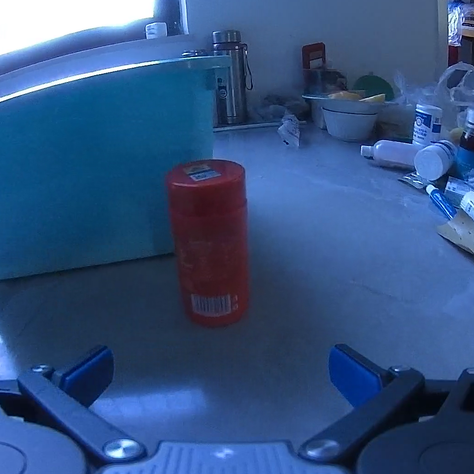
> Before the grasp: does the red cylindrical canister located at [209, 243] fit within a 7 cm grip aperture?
yes
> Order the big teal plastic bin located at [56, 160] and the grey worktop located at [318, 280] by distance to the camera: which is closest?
the big teal plastic bin
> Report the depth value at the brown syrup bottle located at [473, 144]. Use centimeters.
around 36.3 cm
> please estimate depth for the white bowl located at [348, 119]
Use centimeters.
around 56.9 cm
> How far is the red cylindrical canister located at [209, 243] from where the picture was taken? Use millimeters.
around 201 mm
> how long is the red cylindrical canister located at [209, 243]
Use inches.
around 4.4 in
